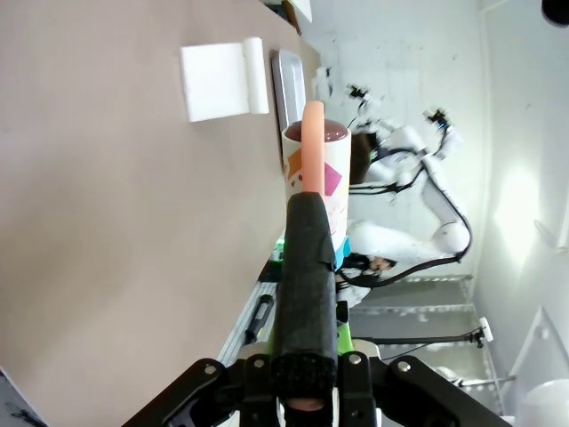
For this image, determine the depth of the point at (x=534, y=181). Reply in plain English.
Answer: Approximately 2.19 m.
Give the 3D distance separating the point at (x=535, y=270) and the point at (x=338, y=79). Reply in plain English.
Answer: I get 2.95 m.
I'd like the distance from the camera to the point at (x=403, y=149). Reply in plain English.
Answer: I'd estimate 1.09 m.
